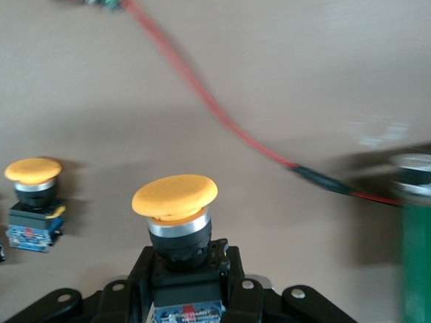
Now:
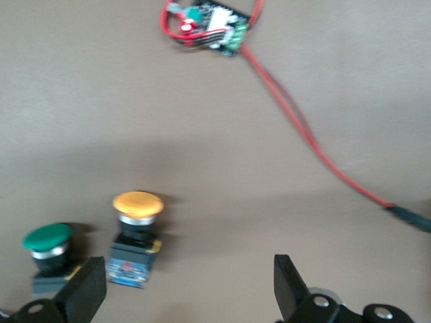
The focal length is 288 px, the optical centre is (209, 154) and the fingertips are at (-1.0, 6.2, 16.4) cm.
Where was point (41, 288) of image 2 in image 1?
out of view
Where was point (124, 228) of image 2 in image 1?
[19, 195]
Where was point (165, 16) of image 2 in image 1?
out of view
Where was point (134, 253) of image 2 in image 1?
[33, 219]
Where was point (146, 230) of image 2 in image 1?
[41, 196]
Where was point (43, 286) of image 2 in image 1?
out of view
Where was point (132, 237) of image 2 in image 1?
[27, 203]
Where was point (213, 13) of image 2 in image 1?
out of view
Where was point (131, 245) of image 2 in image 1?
[30, 212]
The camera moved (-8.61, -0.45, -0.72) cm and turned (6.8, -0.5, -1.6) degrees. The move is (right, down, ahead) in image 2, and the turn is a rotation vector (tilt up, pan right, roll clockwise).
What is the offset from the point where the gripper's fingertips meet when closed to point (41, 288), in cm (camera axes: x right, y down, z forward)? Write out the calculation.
Match in image 1: out of view, so can't triangulate
Estimated depth ~ 25.1 cm
Right of the camera ~ -14.8 cm
Down from the camera ~ 11.9 cm
From the fingertips = (right, down, depth) - fingertips = (-14.8, 11.9, 25.1) - (-1.0, 6.2, 16.4) = (-13.8, 5.7, 8.7) cm
Would the fingertips close on that exact spot? no
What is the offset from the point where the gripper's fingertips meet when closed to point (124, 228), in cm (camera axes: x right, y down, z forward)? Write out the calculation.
Match in image 1: (19, 195)
Lens distortion: small
Without the rotation = (19, 195) rotated by (-6.8, 0.5, 1.6) degrees = (17, 225)
Disparity in x = 17 - 124 = -107 px
Pixels from centre = 17 - 209 = -192 px
Depth = (focal length * move right - pixels from centre * move ahead) / disparity = (288 * (-8.61) - (-192) * (-0.72)) / (-107) = (-2479.68 - 138.24) / (-107) = -2617.92 / (-107) = 24.5 cm
Right of the camera = (x - centre x) * depth / focal length = (124 - 209) * 24.5 / 288 = -7.2 cm
Down from the camera = (y - centre y) * depth / focal length = (228 - 154) * 24.5 / 288 = 6.3 cm
From the fingertips = (right, down, depth) - fingertips = (-7.2, 6.3, 24.5) - (-1.0, 6.2, 16.4) = (-6.2, 0.1, 8.1) cm
Would the fingertips close on that exact spot? no
